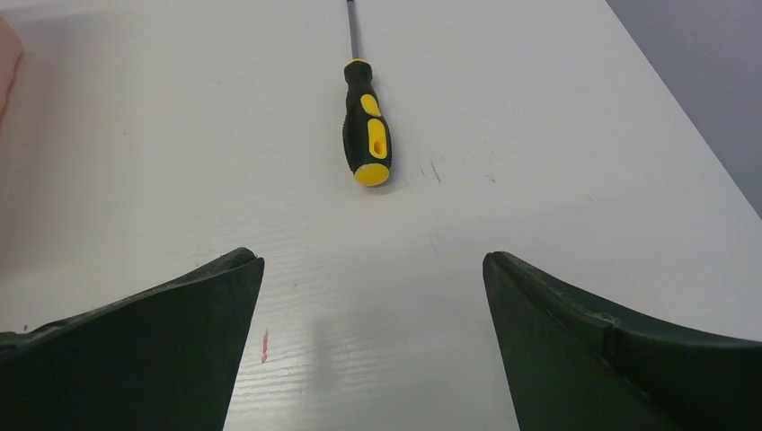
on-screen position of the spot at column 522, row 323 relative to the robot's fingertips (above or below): Below.
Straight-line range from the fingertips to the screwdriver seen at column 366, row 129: 102 mm.
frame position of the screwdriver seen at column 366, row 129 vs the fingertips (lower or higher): Higher.
